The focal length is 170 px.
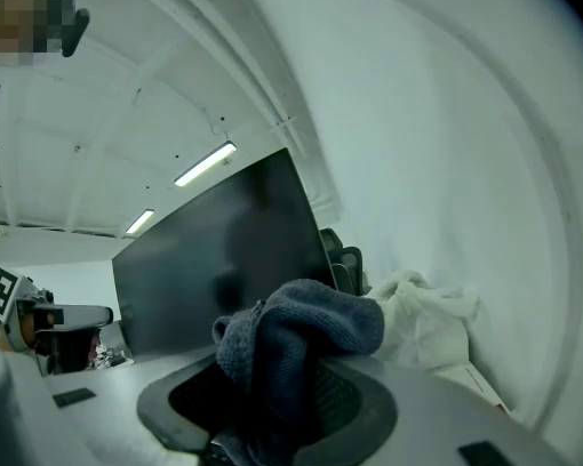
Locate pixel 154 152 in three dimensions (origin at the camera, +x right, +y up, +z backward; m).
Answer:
(-2.215, 1.437, -2.286)

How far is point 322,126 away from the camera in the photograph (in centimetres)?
169.7

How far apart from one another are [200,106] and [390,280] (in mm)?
2904

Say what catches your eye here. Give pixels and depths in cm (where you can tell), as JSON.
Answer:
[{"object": "monitor", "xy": [218, 267], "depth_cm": 26.8}, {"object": "cloth", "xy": [293, 348]}]

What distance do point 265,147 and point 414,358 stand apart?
3.548 meters

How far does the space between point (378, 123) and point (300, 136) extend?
8.088 feet

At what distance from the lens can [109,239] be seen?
329.2 cm

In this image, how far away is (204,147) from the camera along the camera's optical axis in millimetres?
2722

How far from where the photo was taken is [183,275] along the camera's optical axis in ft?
0.936

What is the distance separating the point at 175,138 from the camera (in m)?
2.279

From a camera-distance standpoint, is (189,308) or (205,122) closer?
(189,308)

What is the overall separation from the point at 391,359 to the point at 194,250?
1.429 ft

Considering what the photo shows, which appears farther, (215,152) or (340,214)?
(340,214)

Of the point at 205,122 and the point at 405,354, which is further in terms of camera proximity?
the point at 205,122

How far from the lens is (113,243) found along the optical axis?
3.363 m

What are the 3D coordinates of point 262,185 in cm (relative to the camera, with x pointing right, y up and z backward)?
(-4.5, 7.6, -27.1)

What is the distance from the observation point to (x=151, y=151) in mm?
2227

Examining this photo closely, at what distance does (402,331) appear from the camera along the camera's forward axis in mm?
279
